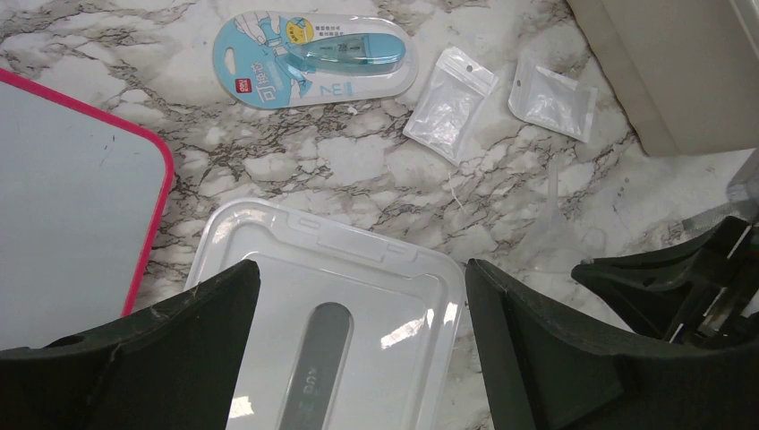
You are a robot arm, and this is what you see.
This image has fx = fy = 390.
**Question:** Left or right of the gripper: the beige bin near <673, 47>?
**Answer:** For the beige bin near <673, 47>, it's right.

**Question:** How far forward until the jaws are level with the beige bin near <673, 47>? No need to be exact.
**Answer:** It's 0.24 meters.

